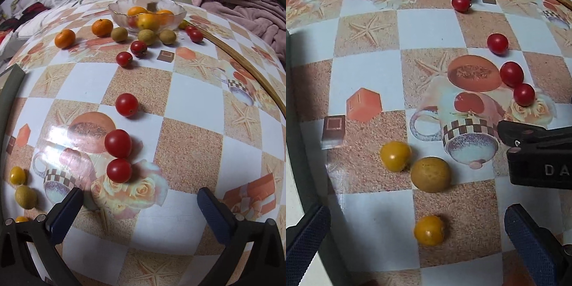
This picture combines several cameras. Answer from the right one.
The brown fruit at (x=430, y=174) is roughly 1 in across.
